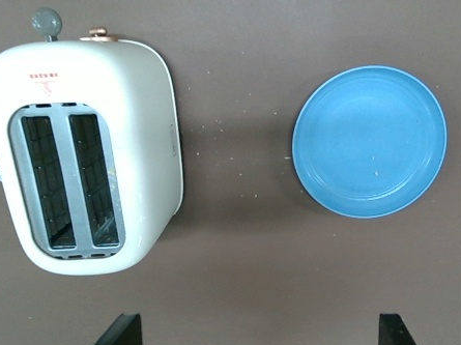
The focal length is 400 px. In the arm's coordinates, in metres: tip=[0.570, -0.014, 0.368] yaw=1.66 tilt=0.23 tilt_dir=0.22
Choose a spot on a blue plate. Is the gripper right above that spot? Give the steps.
Blue plate: at (370, 134)
Going straight down, the gripper lands at: (269, 128)
Offset right in the picture ≈ 0.132 m
Offset up in the picture ≈ -0.011 m
Picture right, in the arm's axes = (cos(yaw), sin(yaw)) = (cos(1.66), sin(1.66)) = (-0.089, 0.996)
Picture up, in the arm's axes = (-sin(yaw), cos(yaw)) = (-0.996, -0.089)
Move = offset right · picture right + offset up · picture up = 0.132 · (-0.089, 0.996) + (-0.011) · (-0.996, -0.089) = (-0.001, 0.132) m
New position = tip + move = (0.570, -0.014) + (-0.001, 0.132) = (0.569, 0.118) m
Length of the move = √((-0.001)² + 0.132²) = 0.132 m
Lined up (within 0.02 m)? 0.132 ≥ 0.02, so no
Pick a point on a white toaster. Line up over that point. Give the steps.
White toaster: at (82, 118)
Going straight down, the gripper lands at: (269, 128)
Offset right in the picture ≈ -0.174 m
Offset up in the picture ≈ 0.044 m
Picture right, in the arm's axes = (cos(yaw), sin(yaw)) = (cos(1.66), sin(1.66)) = (-0.089, 0.996)
Picture up, in the arm's axes = (-sin(yaw), cos(yaw)) = (-0.996, -0.089)
Move = offset right · picture right + offset up · picture up = -0.174 · (-0.089, 0.996) + 0.044 · (-0.996, -0.089) = (-0.028, -0.177) m
New position = tip + move = (0.570, -0.014) + (-0.028, -0.177) = (0.542, -0.191) m
Length of the move = √((-0.028)² + (-0.177)²) = 0.179 m
Lined up before moving (within 0.02 m)? 0.179 ≥ 0.02, so no
